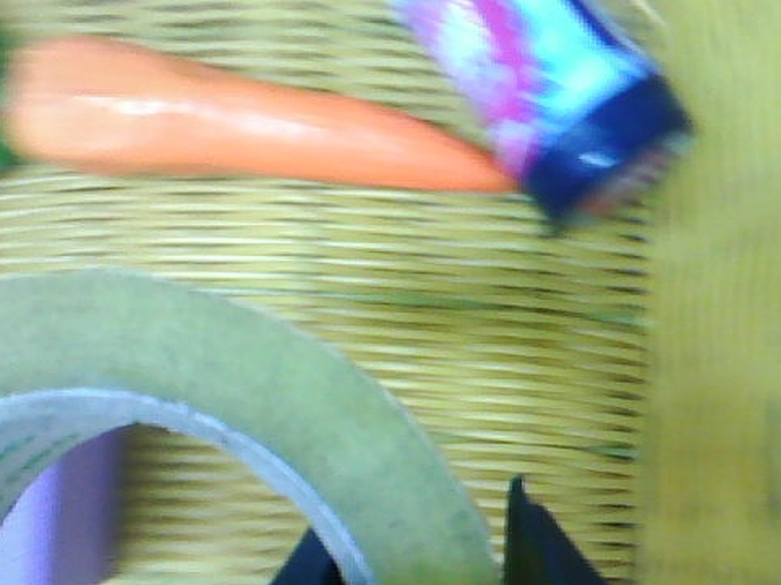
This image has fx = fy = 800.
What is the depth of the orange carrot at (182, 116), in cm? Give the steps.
Physical span ~ 14.5 cm
Endpoints: (2, 91), (492, 161)
Apparent span = sqrt((492 - 2)**2 + (161 - 91)**2) = 495 px
Distance = focal length * physical span / apparent span = 800 * 14.5 / 495 = 23.4 cm
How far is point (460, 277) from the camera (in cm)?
26.2
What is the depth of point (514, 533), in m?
0.104
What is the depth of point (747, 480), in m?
0.217
